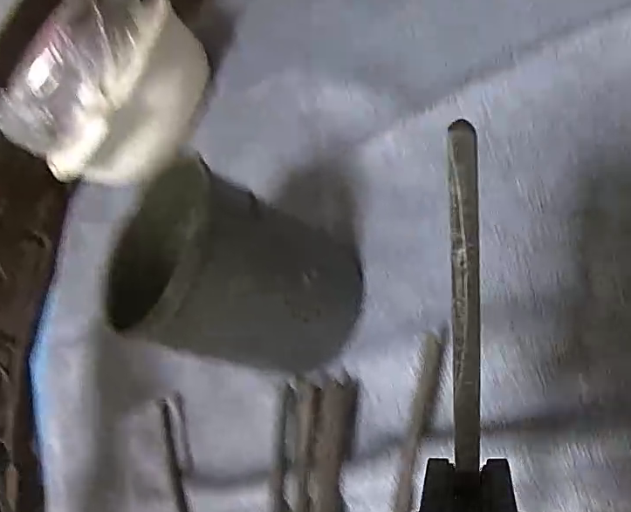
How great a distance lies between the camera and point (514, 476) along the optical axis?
182mm

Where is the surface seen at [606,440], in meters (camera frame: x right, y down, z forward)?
(0.104, 0.066, 0.164)

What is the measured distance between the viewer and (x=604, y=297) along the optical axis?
18.5 cm

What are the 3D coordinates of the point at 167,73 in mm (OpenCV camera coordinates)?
(-129, -151, 418)

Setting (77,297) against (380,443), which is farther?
(77,297)

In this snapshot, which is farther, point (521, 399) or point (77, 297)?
point (77, 297)

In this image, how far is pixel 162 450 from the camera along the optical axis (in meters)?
0.338

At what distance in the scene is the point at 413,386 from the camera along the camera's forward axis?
0.228 metres

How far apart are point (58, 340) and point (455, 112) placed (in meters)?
0.456

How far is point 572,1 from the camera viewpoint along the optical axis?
24.7cm

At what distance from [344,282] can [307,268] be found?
1.08 inches

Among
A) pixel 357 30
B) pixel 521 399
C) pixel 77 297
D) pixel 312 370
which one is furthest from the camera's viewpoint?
pixel 77 297

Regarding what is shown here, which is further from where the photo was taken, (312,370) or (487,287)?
(312,370)

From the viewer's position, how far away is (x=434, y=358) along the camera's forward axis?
22.6 centimetres

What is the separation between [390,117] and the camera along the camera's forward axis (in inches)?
11.74

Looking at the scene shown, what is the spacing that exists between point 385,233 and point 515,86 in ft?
0.330

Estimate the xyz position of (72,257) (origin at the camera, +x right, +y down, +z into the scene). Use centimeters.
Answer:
(-27.9, -0.6, 56.5)

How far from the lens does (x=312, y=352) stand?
0.247 m

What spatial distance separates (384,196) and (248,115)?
0.567 feet

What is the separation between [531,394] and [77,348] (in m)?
0.434

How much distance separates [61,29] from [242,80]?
163mm

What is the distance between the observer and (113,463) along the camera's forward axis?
0.379 metres

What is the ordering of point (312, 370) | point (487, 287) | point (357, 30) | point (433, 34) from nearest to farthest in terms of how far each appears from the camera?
point (487, 287) < point (312, 370) < point (433, 34) < point (357, 30)
